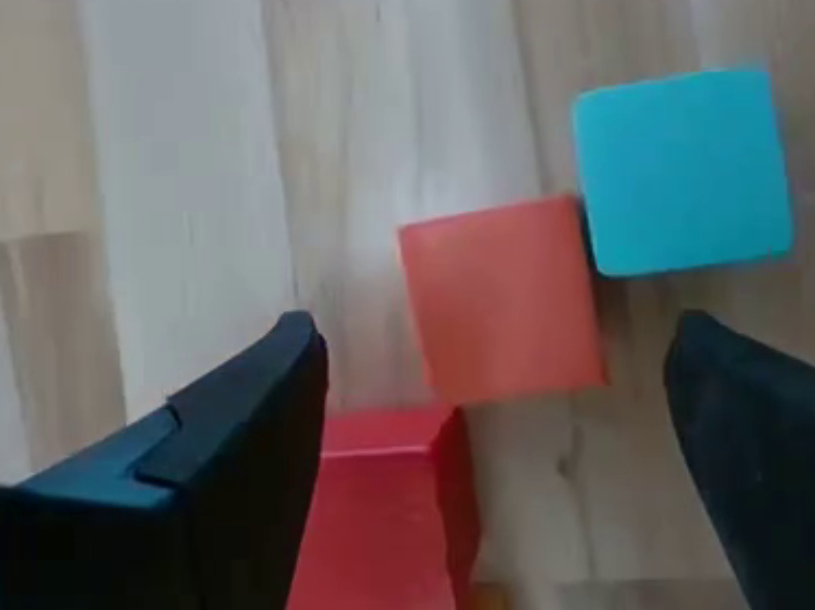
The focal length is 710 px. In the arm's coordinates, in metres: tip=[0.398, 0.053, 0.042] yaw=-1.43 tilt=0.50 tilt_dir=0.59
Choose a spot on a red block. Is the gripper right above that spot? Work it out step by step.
Red block: pixel (497, 275)
Going straight down, the gripper lands at: (501, 344)
Offset right in the image ≈ 0.000 m
Offset up in the image ≈ 0.011 m
Image right, in the arm's axes = (cos(yaw), sin(yaw)) = (cos(-1.43), sin(-1.43)) = (0.140, -0.990)
Image up, in the arm's axes = (-sin(yaw), cos(yaw)) = (0.990, 0.140)
Move = offset right · image right + offset up · image up = 0.000 · (0.140, -0.990) + 0.011 · (0.990, 0.140) = (0.011, 0.002) m
Target = tip + move = (0.398, 0.053) + (0.011, 0.002) = (0.409, 0.055) m
Length of the move = √(0.011² + 0.002²) = 0.011 m
Lined up (within 0.02 m)? 0.011 < 0.02, so yes
